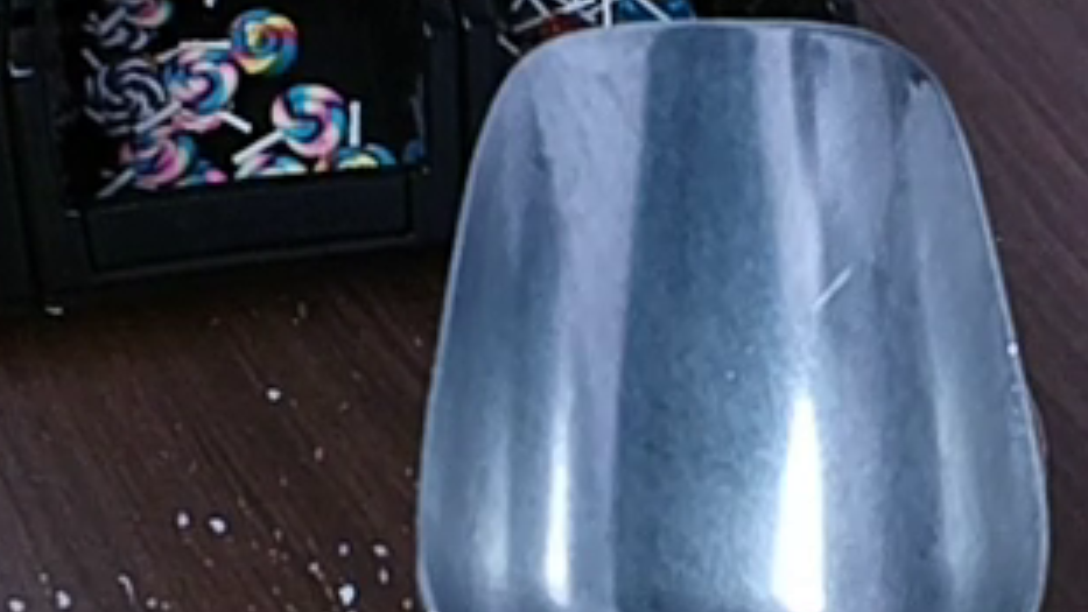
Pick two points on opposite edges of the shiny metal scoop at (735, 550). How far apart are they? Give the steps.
Physical span ≈ 5.7 cm
Edges: (421, 550), (1044, 550)
Apparent span = 1044 − 421 = 623 px
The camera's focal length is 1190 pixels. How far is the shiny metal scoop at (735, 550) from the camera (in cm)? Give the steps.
Depth = focal length × physical span ÷ apparent span = 1190 × 5.7 ÷ 623 = 10.9 cm
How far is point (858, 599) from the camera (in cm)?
10.9
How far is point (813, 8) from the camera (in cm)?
35.7
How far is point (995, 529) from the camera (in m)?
0.11
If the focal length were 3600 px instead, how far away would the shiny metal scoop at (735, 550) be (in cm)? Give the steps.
Depth = focal length × physical span ÷ apparent span = 3600 × 5.7 ÷ 623 = 32.9 cm
